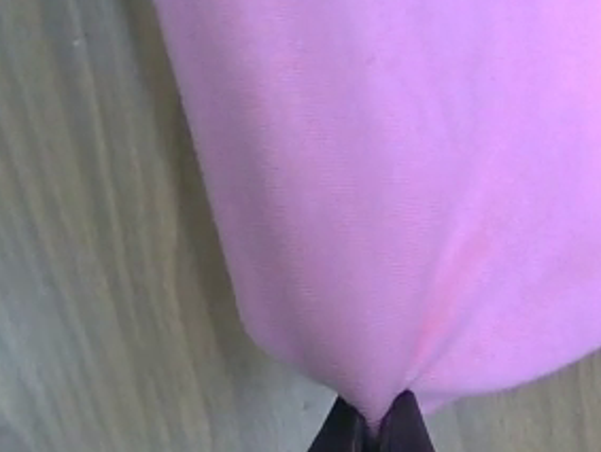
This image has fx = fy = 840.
* **point [544, 68] depth from viewpoint (mm):** 207
* **lens-to-point [540, 160] distance (mm):** 208
* **true distance point [540, 160] to point [5, 3] (mm):** 130
